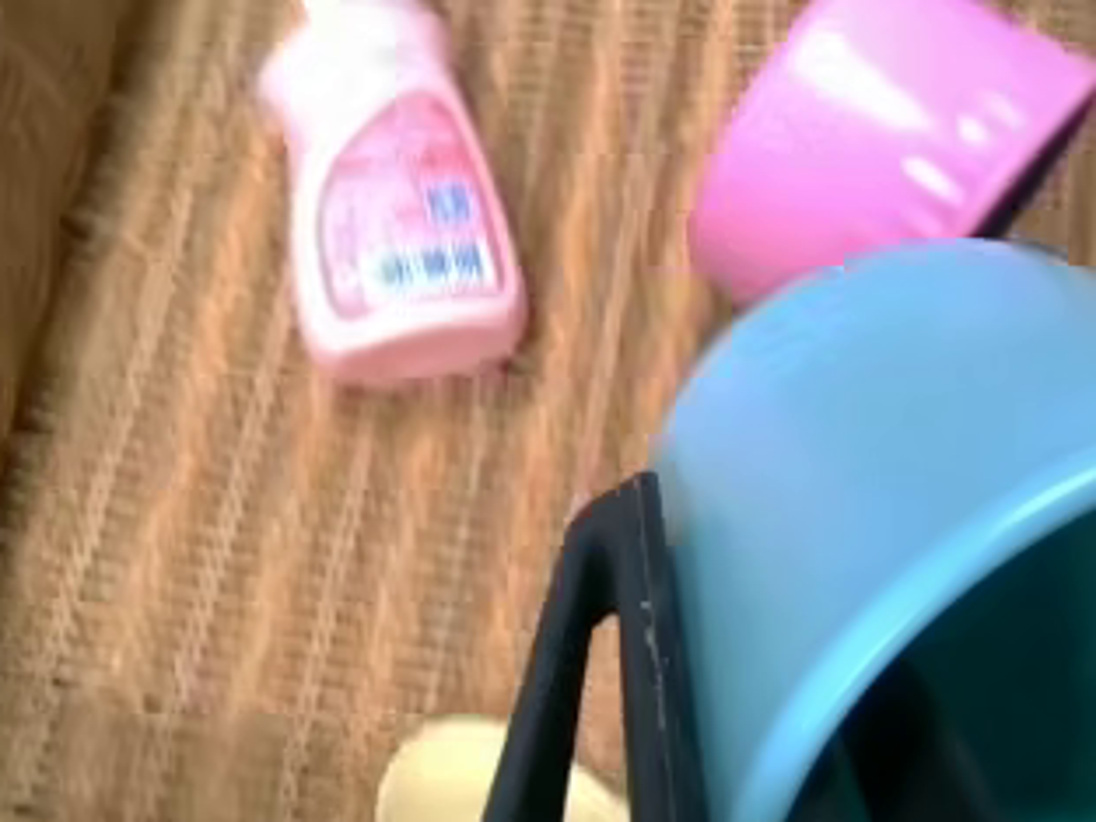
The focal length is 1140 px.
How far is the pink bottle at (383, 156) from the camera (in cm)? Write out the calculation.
True size ≈ 4.7 cm
Edges: (290, 175), (479, 138)
Size in pixels = √((479 − 290)² + (175 − 138)²) = 193 px
Distance from the camera = focal length × true size / size in pixels = 1140 × 4.7 / 193 = 27.8 cm
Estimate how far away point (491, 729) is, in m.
0.26
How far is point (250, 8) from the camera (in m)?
0.31
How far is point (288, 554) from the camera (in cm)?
28.1
